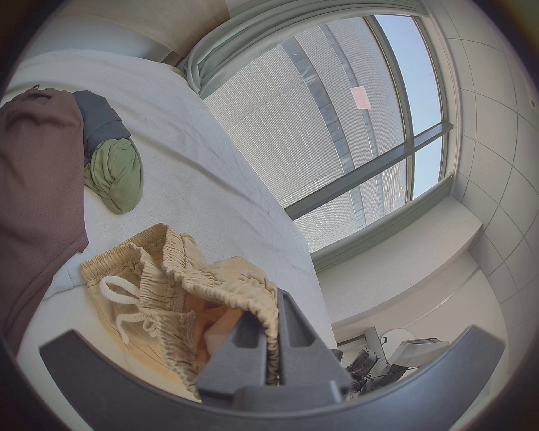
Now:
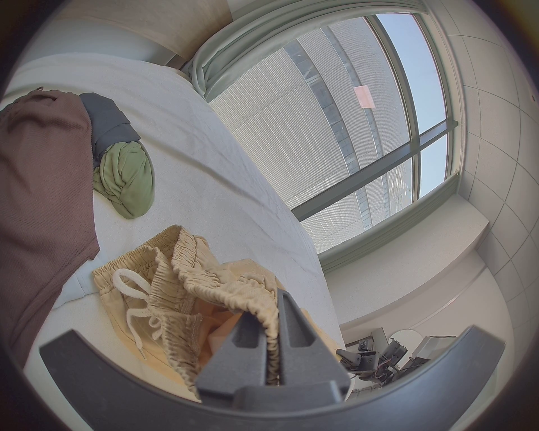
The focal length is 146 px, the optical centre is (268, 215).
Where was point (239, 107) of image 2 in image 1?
[234, 104]
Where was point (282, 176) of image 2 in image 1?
[276, 175]
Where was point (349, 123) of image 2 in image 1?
[345, 123]
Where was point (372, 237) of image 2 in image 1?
[365, 237]
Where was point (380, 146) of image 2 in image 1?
[375, 147]
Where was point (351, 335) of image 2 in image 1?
[342, 334]
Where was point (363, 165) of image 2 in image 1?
[358, 165]
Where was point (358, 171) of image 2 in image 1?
[352, 170]
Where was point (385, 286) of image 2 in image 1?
[377, 286]
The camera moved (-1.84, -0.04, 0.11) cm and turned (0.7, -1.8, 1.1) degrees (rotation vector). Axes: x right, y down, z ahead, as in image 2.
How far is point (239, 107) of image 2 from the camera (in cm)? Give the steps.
Same point in image 1: (234, 104)
Lens distortion: too large to triangulate
Estimated depth ≈ 93.7 cm
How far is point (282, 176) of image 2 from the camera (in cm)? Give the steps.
Same point in image 1: (276, 175)
Lens distortion: small
With the camera's turn undone = (276, 175) rotated by (-0.7, 1.8, -1.1) degrees = (280, 177)
Disparity in x = 280 − 282 = -2 px, too small to triangulate
Estimated depth ≈ 134.2 cm
